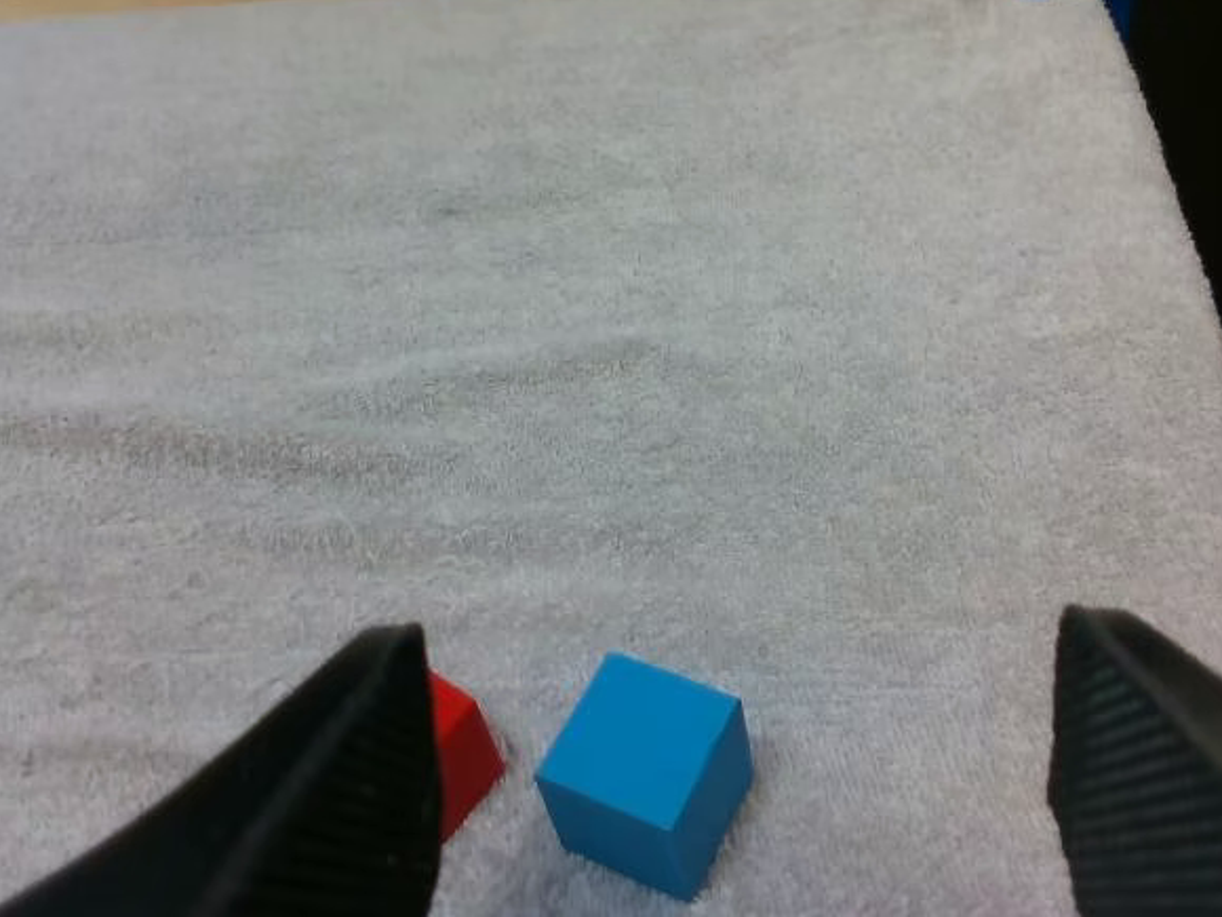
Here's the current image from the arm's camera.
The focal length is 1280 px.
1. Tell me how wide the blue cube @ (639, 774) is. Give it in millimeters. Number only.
51
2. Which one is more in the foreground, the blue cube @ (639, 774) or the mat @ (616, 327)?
blue cube
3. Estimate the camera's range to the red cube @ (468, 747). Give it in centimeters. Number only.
33.3
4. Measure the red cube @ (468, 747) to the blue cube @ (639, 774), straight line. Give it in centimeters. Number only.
5.1
